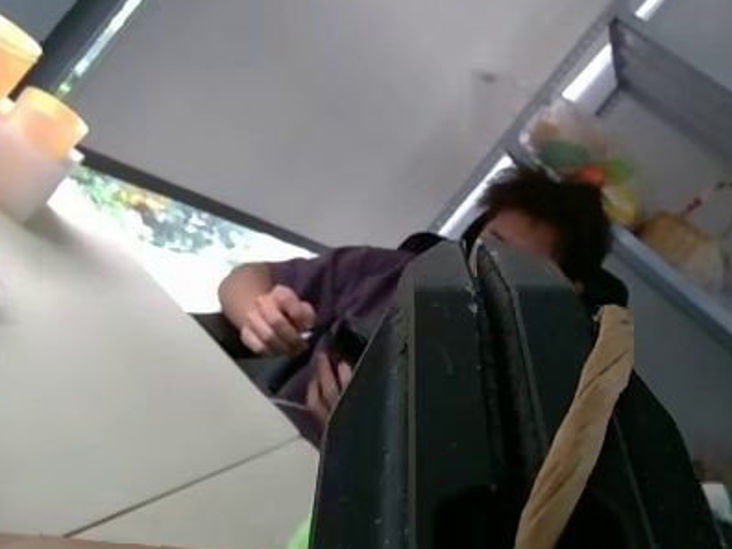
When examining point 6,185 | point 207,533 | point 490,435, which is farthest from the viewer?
point 6,185

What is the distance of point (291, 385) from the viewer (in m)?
1.012

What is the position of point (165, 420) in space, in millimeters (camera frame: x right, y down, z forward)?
(-144, 104, 538)

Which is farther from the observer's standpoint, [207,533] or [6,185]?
[6,185]

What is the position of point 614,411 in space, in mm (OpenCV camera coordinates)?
(22, 12, 64)

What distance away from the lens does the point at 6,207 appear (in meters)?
0.620

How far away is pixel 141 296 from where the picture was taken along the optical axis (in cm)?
69.0

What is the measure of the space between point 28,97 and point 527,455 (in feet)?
2.208

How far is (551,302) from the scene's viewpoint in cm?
7.5

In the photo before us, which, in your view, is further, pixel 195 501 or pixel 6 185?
pixel 6 185

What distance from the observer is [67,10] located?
3.138ft

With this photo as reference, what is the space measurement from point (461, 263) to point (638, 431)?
1.19 inches

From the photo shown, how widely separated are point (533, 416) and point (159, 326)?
63.7cm

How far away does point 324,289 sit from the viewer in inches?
47.61

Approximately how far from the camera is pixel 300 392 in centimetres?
100.3

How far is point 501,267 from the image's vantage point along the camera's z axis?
0.082 metres

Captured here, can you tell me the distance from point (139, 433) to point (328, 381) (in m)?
0.458

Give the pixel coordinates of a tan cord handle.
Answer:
[568,457]
